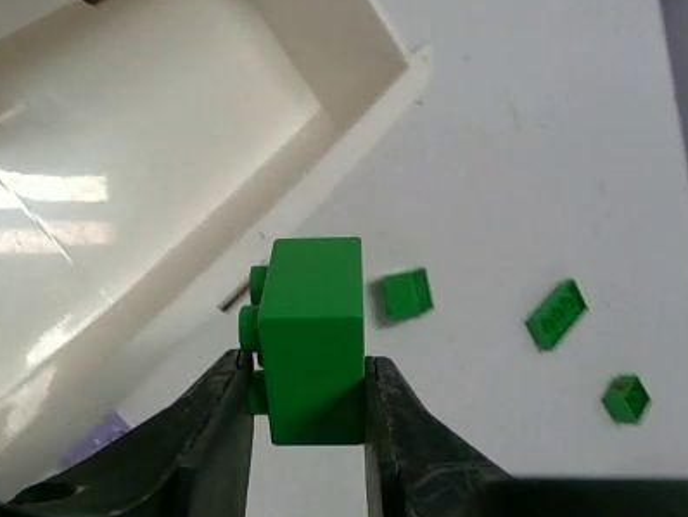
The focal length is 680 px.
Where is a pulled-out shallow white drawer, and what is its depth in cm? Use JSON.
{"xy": [108, 114], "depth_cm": 28.6}
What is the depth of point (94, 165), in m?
0.28
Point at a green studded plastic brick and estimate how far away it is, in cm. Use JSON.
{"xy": [315, 322], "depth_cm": 12.7}
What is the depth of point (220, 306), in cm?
24.1
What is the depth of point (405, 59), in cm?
30.1
